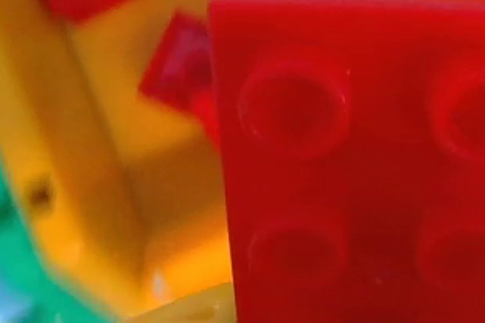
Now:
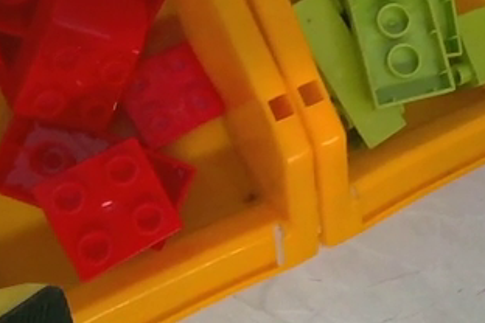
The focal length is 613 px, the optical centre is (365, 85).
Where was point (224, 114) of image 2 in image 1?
hidden
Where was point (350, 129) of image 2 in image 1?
out of view
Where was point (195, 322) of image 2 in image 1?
hidden
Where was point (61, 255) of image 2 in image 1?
[200, 174]
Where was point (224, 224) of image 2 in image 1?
hidden
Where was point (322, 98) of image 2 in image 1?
out of view
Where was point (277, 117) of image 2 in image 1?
hidden
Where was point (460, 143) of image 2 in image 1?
out of view
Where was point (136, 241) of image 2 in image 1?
hidden
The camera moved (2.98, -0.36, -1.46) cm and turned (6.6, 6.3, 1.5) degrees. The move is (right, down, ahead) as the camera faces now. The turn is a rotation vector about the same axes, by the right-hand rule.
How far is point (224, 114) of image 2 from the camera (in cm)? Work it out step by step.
In image 1: hidden, so can't triangulate
Estimated depth ≈ 24.6 cm
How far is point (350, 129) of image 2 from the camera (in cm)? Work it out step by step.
In image 1: out of view, so can't triangulate
Estimated depth ≈ 24.5 cm
